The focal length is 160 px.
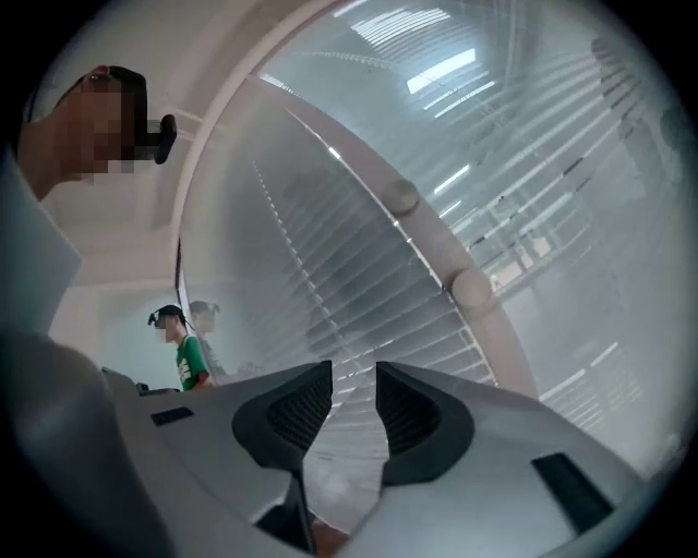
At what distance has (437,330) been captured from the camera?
0.498 feet

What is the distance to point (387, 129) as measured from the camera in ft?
0.478

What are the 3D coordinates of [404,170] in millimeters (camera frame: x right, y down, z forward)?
(51, -107, 142)

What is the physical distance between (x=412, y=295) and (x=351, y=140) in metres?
0.198

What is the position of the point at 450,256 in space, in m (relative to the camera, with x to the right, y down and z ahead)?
(0.086, -0.019, 0.132)

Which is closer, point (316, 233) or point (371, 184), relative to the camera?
point (371, 184)

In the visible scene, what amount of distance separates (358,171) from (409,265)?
0.121 m

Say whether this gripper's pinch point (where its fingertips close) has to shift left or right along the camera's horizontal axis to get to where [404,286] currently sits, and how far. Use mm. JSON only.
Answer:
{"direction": "right", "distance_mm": 61}

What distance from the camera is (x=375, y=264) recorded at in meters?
0.185

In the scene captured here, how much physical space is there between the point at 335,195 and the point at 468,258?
0.557 ft

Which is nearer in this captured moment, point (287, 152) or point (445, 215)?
point (445, 215)

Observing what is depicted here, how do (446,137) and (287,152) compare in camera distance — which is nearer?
(446,137)

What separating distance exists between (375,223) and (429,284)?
87 millimetres

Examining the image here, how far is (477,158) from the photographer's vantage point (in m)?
0.108

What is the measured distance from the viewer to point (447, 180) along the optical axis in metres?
0.125

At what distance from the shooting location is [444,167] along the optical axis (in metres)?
0.125

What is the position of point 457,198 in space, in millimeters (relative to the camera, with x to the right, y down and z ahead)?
(92, -70, 123)

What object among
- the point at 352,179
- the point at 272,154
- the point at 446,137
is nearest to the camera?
the point at 446,137

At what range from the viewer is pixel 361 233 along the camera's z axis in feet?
0.620

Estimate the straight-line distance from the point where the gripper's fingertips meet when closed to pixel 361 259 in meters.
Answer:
0.117

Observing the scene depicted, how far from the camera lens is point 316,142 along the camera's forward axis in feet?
0.661

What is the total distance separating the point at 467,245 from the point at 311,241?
20.1 cm

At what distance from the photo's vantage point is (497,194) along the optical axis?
103 millimetres

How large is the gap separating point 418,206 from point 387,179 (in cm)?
4.3

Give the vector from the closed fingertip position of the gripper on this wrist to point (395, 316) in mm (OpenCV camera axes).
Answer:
(54, -10, 72)

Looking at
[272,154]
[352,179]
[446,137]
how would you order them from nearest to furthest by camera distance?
1. [446,137]
2. [352,179]
3. [272,154]
